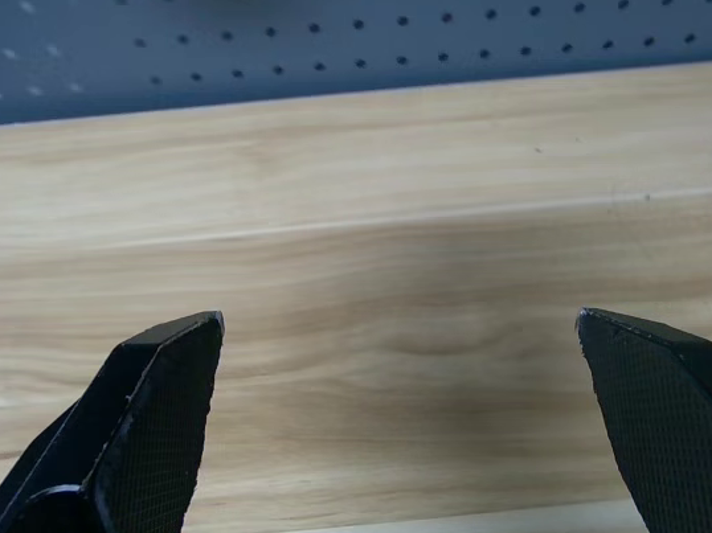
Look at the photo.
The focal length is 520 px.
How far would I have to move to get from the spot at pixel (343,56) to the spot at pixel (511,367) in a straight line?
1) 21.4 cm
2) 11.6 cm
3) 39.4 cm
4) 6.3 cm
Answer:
1
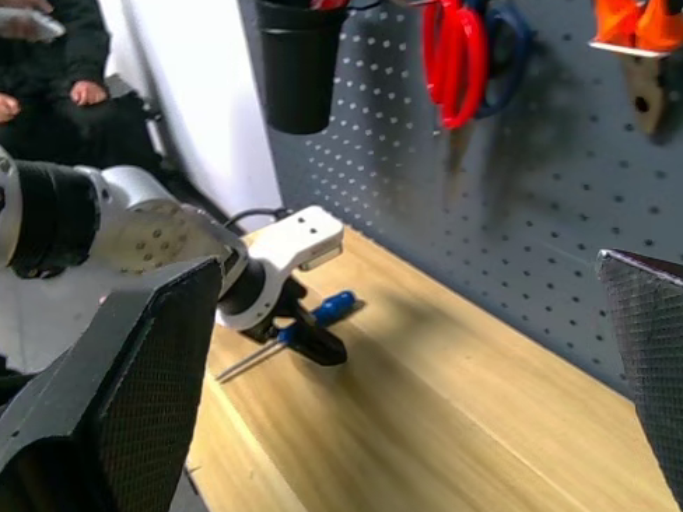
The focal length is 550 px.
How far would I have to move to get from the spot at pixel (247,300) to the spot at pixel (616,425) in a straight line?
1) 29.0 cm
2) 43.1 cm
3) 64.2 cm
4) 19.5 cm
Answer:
1
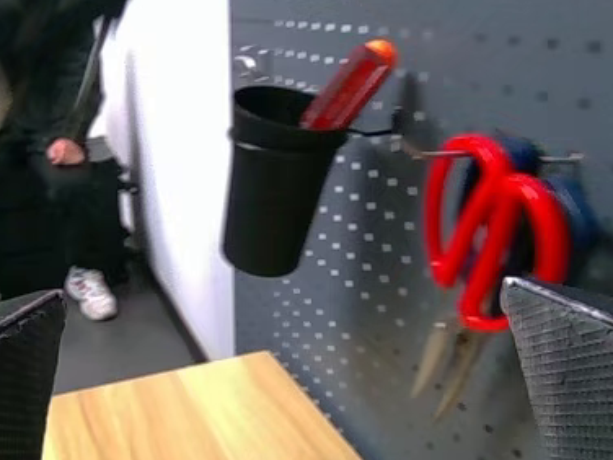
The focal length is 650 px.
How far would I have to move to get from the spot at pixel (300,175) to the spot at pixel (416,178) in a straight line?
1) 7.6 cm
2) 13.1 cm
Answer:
1
